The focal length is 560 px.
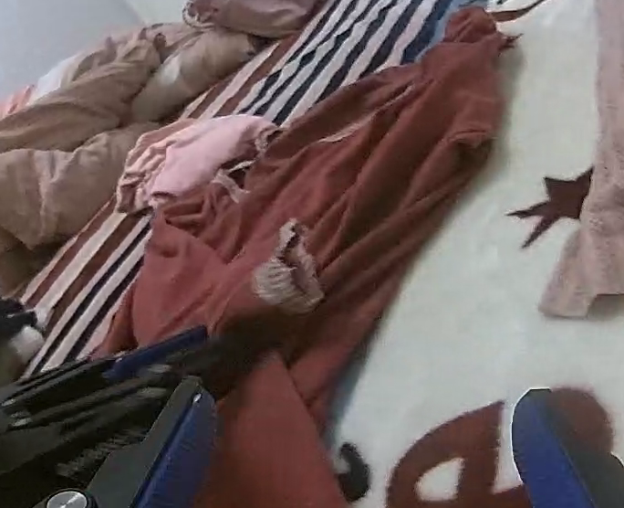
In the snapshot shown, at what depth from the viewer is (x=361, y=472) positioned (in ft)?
0.636

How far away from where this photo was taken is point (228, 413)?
0.787 feet

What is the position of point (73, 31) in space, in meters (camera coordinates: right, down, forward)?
(-1.499, -1.360, 3.061)

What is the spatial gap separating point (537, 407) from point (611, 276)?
8.3 cm

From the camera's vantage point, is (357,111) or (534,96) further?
(357,111)

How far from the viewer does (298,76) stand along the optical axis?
2.661ft

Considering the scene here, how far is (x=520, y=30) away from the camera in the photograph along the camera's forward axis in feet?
1.357

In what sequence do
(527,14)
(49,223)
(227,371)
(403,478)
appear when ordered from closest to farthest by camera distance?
(403,478) < (227,371) < (527,14) < (49,223)

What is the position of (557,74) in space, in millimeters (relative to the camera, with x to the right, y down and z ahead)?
(155, -115, 320)

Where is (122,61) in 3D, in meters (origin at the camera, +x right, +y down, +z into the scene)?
(-0.422, -0.419, 1.136)

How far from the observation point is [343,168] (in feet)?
1.167

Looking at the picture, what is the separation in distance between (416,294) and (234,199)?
25.4 cm

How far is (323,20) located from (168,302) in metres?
0.875

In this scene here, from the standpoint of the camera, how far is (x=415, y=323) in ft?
0.775

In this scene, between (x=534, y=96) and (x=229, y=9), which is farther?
(x=229, y=9)

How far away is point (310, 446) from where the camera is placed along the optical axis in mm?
208

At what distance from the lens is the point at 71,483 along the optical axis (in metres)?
0.161

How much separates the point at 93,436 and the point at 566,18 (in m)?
0.417

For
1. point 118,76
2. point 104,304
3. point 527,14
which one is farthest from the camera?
point 118,76

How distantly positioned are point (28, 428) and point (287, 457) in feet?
0.325

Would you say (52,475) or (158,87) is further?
(158,87)

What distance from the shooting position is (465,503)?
0.155m

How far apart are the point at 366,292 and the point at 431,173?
0.075 meters
